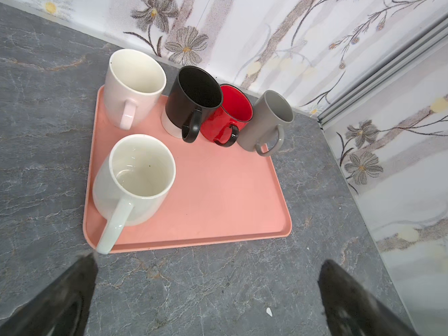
Q: Which appears later when sweeping across the photo from right to left, the black mug @ (187,100) or the handle @ (113,227)?
A: the handle
Q: To set a cup at the far left of the pair in the image, next to which object should it go, the red mug @ (220,128) or the handle @ (113,227)?
A: the handle
Q: Which side of the white mug @ (136,77) do I put my fingers on to slide it farther from the gripper, right or left, in the camera view?
A: right
